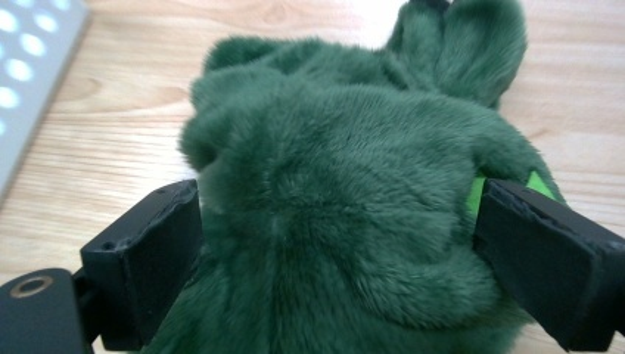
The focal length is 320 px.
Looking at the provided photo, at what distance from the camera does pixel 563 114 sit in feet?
0.518

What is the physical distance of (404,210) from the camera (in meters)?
0.079

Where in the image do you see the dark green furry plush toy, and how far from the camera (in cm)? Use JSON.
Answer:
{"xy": [332, 192], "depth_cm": 8.2}

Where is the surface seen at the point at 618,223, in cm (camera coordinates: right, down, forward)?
(13.5, 2.1, 14.0)

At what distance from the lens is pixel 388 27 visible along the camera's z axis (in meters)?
0.178

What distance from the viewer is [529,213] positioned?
70mm

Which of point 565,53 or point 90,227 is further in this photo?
point 565,53

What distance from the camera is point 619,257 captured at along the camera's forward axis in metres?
0.055

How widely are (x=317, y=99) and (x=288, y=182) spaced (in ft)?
0.080

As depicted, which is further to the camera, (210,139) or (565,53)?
(565,53)

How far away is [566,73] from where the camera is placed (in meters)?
0.165

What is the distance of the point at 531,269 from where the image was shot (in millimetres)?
70

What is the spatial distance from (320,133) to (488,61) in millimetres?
97

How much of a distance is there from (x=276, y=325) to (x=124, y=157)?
126mm

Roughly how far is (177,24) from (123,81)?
0.046m

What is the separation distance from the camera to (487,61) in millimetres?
137

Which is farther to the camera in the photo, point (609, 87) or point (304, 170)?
point (609, 87)

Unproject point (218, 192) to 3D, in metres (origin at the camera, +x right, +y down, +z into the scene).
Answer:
(-0.027, 0.005, 0.092)
